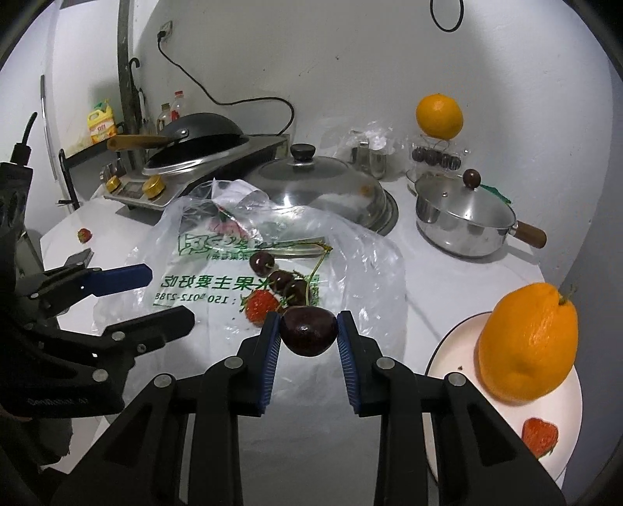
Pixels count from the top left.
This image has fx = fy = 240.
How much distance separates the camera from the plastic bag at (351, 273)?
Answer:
about 20.8 centimeters
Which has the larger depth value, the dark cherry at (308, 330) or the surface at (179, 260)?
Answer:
the surface at (179, 260)
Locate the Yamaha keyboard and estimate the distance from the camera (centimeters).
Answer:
not in this picture
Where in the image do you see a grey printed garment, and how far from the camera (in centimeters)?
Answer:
grey printed garment not found
